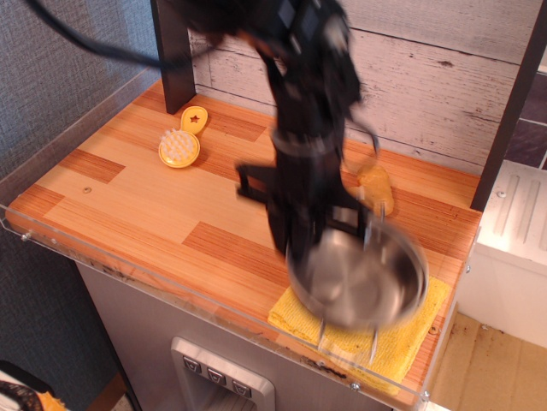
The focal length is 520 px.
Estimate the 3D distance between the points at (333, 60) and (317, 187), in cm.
9.2
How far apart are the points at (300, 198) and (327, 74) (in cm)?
9.4
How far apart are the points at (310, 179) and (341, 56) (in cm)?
8.2
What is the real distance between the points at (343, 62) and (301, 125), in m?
0.044
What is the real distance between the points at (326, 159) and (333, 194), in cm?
2.5
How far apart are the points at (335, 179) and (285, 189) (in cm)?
3.6
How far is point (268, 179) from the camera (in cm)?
35.6
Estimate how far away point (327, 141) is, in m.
0.310
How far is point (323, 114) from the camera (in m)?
0.304
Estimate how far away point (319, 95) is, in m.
0.290
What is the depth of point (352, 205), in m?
0.334
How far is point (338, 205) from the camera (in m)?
0.334
